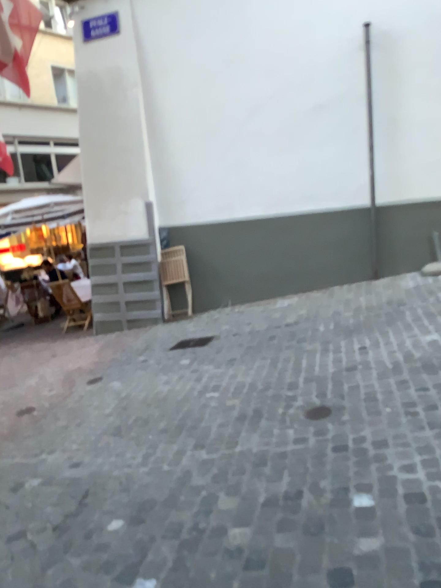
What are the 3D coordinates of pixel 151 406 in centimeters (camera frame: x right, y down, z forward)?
(-54, 95, 388)

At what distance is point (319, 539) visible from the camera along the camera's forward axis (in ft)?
6.47

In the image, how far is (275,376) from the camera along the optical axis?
12.8ft

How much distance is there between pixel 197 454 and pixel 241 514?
0.70m

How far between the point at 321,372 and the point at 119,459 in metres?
1.61

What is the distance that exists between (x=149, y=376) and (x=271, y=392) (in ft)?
5.06

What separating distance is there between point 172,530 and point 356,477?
90 centimetres

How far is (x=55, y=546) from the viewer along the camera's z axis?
2.32m

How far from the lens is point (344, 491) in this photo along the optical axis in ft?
7.34

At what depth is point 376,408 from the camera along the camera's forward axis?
291 centimetres

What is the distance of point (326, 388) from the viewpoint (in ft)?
11.2

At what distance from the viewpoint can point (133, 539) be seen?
224 centimetres

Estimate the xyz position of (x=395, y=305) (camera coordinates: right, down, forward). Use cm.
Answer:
(173, 18, 480)

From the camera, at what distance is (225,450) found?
289cm

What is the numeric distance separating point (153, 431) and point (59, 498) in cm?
78

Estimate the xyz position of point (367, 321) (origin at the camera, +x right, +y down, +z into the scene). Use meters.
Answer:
(1.40, 0.32, 4.59)

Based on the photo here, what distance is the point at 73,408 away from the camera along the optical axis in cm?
430
